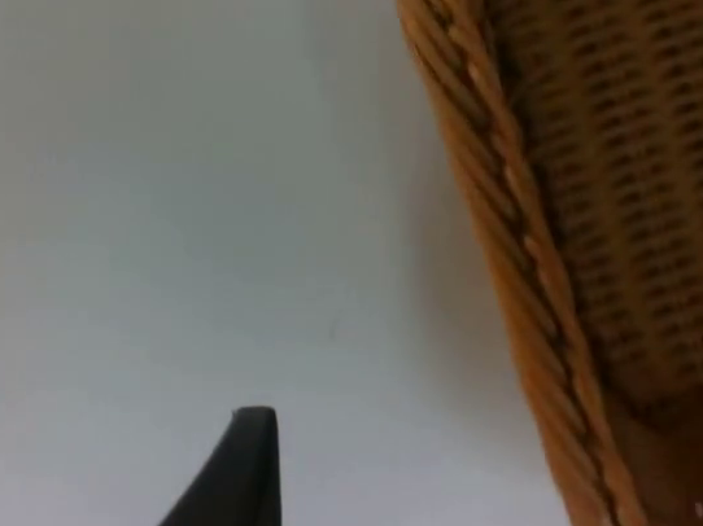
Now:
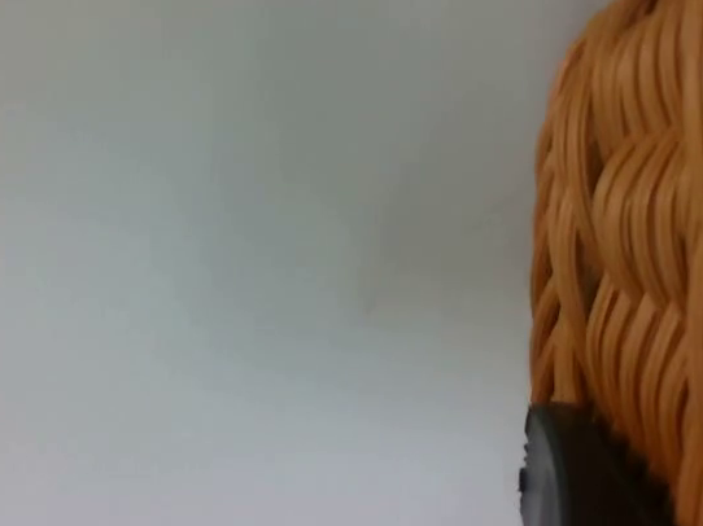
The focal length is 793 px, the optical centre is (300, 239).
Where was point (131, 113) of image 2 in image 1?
[66, 169]
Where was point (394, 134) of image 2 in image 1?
[341, 149]
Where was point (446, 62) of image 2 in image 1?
[382, 68]
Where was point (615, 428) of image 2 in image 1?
on the gripper
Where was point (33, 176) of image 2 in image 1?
out of view
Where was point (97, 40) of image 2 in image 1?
[23, 103]
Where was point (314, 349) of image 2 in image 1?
[294, 389]
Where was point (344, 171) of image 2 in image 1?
[294, 195]
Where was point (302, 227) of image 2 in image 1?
[260, 260]
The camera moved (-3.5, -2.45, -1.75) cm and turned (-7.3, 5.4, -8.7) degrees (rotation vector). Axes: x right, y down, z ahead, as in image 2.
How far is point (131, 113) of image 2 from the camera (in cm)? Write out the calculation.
Same point in image 1: (66, 169)
Lens distortion: small
Corrected for the turn = (66, 169) rotated by (7.3, -5.4, 8.7) degrees = (-2, 19)
Parallax in x = -2 - 131 = -133 px
Pixels from centre = -2 - 300 = -302 px
Depth = (focal length × move right - pixels from centre × move ahead) / parallax = (793 × (-3.5) - (-302) × (-1.75)) / (-133) = (-2775.5 - 528.5) / (-133) = -3304 / (-133) = 24.8 cm
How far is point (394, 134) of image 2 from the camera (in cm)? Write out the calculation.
Same point in image 1: (341, 149)
Lens distortion: small
Corrected for the turn = (341, 149) rotated by (7.3, -5.4, 8.7) degrees = (288, 47)
Parallax in x = 288 - 394 = -106 px
Pixels from centre = 288 - 300 = -12 px
Depth = (focal length × move right - pixels from centre × move ahead) / parallax = (793 × (-3.5) - (-12) × (-1.75)) / (-106) = (-2775.5 - 21) / (-106) = -2796.5 / (-106) = 26.4 cm
